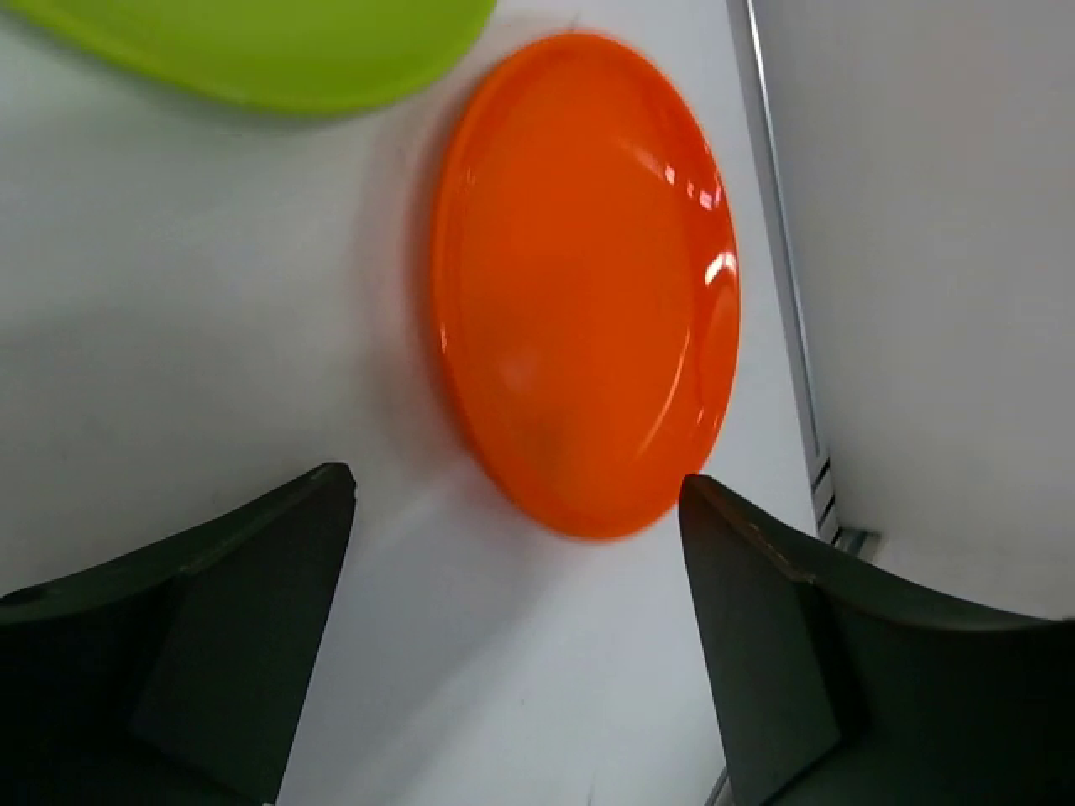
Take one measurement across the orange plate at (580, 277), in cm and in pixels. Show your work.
Physical span ≈ 14.3 cm
Edge pixels: (582, 32), (582, 538)
Apparent span = 538 - 32 = 506 px
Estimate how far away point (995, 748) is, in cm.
5.0
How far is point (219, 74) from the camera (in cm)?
11.3
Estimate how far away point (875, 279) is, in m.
0.383
